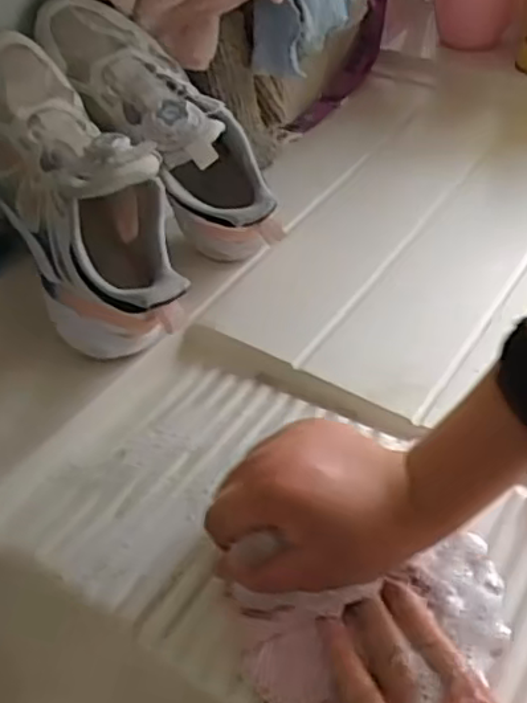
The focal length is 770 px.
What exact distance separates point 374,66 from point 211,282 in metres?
0.37

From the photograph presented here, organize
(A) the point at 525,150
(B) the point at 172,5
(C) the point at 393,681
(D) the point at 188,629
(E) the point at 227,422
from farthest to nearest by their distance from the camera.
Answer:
(A) the point at 525,150
(B) the point at 172,5
(E) the point at 227,422
(D) the point at 188,629
(C) the point at 393,681

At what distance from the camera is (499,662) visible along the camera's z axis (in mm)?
408

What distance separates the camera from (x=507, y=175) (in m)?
0.72

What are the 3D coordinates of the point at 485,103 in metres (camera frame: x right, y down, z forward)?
(0.226, -0.253, 0.765)

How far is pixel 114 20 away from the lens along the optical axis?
1.890ft

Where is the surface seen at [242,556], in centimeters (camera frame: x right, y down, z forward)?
(-1.1, 10.9, 41.3)

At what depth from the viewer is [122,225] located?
0.56 metres

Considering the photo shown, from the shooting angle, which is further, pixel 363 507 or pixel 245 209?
pixel 245 209

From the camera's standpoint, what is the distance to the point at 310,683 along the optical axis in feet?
1.31

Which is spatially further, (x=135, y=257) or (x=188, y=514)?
(x=135, y=257)

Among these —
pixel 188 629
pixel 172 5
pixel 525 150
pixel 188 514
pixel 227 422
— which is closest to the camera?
pixel 188 629

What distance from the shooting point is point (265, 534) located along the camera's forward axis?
1.349 feet

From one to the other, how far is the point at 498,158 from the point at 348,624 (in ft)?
1.63

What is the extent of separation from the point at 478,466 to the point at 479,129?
1.546 feet

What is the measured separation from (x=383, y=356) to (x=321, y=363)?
4.8 cm

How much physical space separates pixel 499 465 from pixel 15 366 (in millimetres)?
333

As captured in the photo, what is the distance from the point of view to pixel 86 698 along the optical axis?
583mm

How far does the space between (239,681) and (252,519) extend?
0.09 m

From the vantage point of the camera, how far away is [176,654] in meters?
0.43

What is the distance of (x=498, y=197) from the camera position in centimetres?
71.3

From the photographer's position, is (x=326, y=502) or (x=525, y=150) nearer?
(x=326, y=502)

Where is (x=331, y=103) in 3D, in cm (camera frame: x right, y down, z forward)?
(7.2, -26.2, 80.1)
